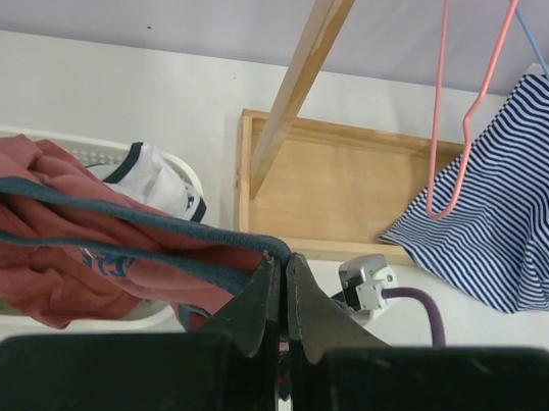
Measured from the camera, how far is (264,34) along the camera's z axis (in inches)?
28.64

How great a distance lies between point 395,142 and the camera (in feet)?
2.40

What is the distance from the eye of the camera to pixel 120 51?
71.2cm

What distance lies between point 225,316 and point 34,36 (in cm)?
77.6

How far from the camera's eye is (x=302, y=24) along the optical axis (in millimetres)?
718

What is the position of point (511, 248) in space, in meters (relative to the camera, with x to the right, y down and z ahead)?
(0.400, 0.072, 0.657)

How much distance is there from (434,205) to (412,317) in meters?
0.20

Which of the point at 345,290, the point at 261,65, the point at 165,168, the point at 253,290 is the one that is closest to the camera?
the point at 253,290

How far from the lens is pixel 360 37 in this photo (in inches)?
29.67

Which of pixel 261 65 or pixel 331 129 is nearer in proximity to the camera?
pixel 331 129

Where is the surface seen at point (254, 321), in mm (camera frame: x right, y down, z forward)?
(-4, 25, 84)

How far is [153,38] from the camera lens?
717mm

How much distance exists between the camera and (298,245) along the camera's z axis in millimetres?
586

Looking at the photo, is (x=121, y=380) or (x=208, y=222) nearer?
(x=121, y=380)

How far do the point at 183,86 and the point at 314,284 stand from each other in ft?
2.21

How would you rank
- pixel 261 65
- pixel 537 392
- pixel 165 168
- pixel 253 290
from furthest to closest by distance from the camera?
pixel 261 65
pixel 165 168
pixel 253 290
pixel 537 392

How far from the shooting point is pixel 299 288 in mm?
106

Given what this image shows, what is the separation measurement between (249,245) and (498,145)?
60.3 cm

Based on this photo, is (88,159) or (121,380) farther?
(88,159)

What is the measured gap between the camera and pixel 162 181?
474mm

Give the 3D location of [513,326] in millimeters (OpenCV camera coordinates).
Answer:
(418, 212, 677)

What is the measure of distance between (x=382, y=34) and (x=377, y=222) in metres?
0.36

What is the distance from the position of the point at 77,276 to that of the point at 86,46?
0.44 metres
